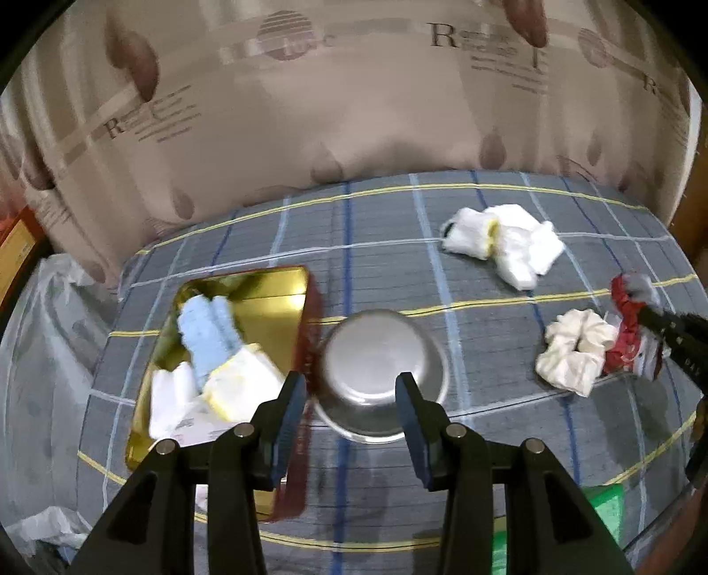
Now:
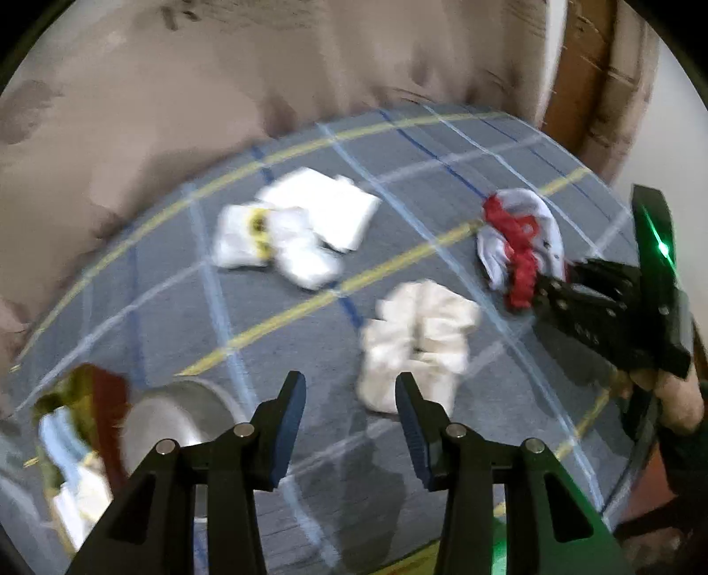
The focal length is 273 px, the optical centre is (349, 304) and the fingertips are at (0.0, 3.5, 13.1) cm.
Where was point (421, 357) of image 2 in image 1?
[580, 353]
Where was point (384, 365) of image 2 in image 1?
[558, 351]
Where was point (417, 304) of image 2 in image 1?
[583, 321]
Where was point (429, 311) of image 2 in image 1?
[589, 327]
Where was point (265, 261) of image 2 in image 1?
[486, 257]
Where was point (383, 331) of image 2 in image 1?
[560, 330]
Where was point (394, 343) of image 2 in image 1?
[567, 339]
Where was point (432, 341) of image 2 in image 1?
[589, 344]
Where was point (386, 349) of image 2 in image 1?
[562, 341]
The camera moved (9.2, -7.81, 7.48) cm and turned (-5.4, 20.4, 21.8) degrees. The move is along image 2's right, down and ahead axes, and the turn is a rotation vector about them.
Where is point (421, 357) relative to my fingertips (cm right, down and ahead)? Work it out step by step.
Match in image 1: (580, 353)
Lens distortion: too large to triangulate
Estimated depth: about 16.7 cm
Right of the camera: about 4.6 cm
Down from the camera: about 3.3 cm
Offset = (right, down, depth) - fingertips = (4.6, 3.3, 16.7) - (0.0, 3.5, 13.1) = (4.6, -0.2, 3.6) cm
Between the fingers? no
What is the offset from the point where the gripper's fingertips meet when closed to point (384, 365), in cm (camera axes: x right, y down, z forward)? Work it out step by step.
Match in image 1: (558, 351)
Lens distortion: too large to triangulate
Estimated depth: about 17.3 cm
Right of the camera = (x - centre x) * depth / focal length = (384 - 349) * 17.3 / 273 = 2.2 cm
Down from the camera = (y - centre y) * depth / focal length = (365 - 304) * 17.3 / 273 = 3.9 cm
Offset = (right, down, depth) - fingertips = (2.2, 3.9, 17.3) - (0.0, 3.5, 13.1) = (2.2, 0.4, 4.2) cm
Between the fingers? no
